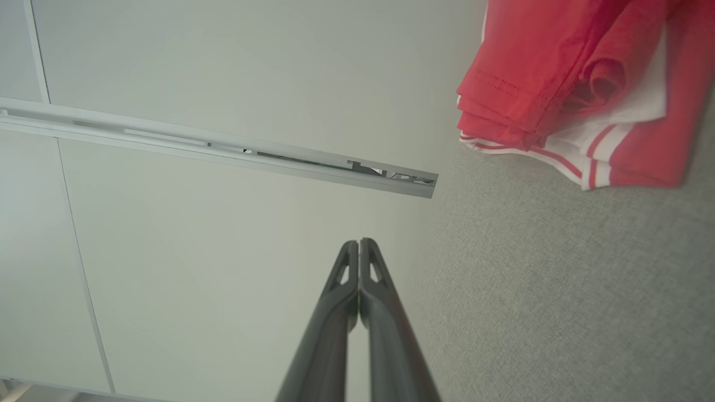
how far away is the spot at pixel (577, 65) from the camera in this shot
Give it in millimeters.
154 mm
Find the distance between the spot at pixel (119, 373) and the camera. Give it in millimeters.
860 mm
Find which of the spot at pixel (465, 187) and the spot at pixel (47, 255) lies farther from the camera.
The spot at pixel (47, 255)
which of the spot at pixel (546, 312) and the spot at pixel (110, 375) does the camera see from farther away
The spot at pixel (110, 375)
